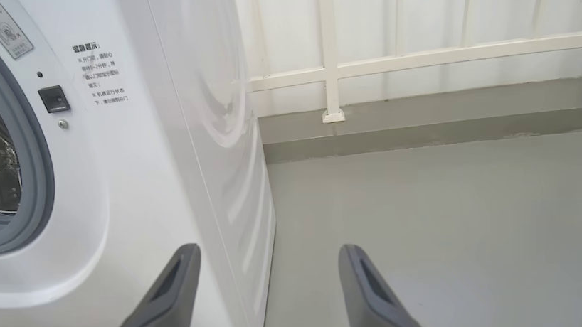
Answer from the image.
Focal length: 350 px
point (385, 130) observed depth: 101.1 centimeters.
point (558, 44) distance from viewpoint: 103.5 centimeters.
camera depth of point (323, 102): 116.0 centimeters.
